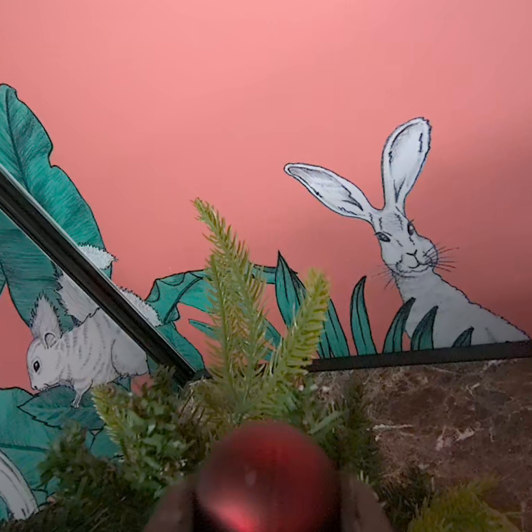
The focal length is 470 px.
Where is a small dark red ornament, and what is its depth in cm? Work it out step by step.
Pixel: (269, 483)
Edges: (196, 511), (339, 511)
Size in the image = 339 − 196 = 143 px
Real size ≈ 2.5 cm
Depth = focal length × real size / size in the image = 470 × 2.5 / 143 = 8.2 cm
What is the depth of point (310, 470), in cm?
8.3
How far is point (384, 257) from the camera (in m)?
0.547
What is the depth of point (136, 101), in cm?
55.3
